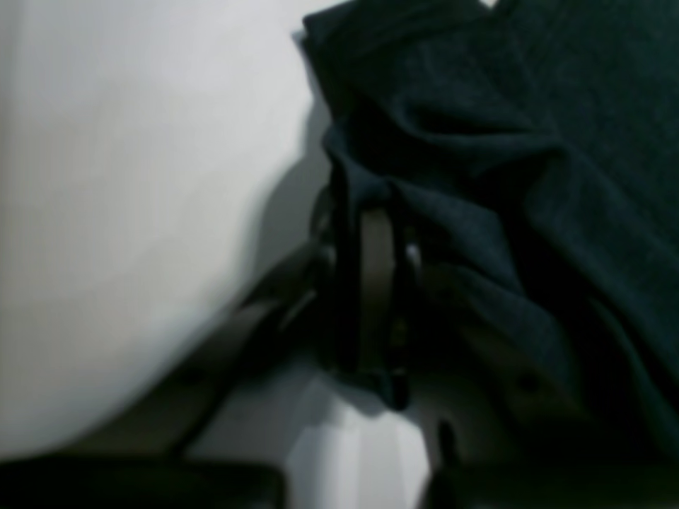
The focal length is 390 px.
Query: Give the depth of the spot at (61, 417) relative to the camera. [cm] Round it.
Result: 10 cm
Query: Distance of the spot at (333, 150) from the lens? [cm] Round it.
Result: 12 cm
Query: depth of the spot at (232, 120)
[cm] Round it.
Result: 12 cm
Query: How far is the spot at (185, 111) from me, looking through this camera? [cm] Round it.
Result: 12 cm
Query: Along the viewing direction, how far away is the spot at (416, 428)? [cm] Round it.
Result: 12 cm
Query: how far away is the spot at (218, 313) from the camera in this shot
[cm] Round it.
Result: 11 cm
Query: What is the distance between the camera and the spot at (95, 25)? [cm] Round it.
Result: 12 cm
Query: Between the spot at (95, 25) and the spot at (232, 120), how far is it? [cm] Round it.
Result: 5 cm
